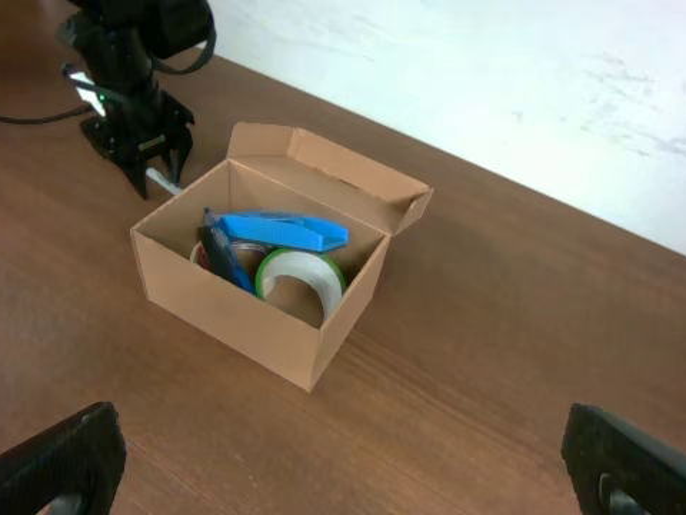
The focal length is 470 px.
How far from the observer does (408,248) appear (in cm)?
57.9

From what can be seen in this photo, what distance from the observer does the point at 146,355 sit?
433 millimetres

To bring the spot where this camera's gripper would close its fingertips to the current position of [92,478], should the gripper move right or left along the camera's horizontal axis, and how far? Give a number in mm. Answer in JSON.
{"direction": "left", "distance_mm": 46}

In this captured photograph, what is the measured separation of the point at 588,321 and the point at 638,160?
24.0 centimetres

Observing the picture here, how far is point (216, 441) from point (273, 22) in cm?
64.9

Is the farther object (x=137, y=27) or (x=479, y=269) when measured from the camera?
(x=479, y=269)

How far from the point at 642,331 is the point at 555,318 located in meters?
0.109

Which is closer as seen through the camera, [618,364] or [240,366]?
[240,366]

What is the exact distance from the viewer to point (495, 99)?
654 mm

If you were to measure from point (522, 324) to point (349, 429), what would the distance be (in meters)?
0.239

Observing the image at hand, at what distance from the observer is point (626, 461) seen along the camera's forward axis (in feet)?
0.245

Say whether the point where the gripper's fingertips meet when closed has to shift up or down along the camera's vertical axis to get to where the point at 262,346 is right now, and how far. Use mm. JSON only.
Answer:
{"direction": "down", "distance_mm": 45}

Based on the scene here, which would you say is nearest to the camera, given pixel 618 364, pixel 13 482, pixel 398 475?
pixel 13 482

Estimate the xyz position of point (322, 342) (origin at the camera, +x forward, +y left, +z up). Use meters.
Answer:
(0.374, 0.017, -0.068)

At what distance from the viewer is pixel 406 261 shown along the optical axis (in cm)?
56.3

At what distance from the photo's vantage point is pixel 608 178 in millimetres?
641

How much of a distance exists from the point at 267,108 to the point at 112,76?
33.9 centimetres

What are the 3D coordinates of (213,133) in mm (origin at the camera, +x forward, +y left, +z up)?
(682, 190, 182)

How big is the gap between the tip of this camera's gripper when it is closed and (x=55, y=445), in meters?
0.051

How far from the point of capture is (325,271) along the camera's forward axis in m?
0.458

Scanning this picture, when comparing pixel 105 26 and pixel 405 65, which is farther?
pixel 405 65

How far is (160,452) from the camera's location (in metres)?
0.377

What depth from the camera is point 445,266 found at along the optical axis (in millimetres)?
566

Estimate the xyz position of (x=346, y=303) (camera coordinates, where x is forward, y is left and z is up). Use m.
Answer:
(0.393, -0.003, -0.039)

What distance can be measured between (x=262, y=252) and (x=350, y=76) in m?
0.389

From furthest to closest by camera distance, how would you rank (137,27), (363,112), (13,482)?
(363,112), (137,27), (13,482)

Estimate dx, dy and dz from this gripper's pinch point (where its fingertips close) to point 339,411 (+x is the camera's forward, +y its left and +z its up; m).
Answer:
(0.328, 0.004, -0.105)
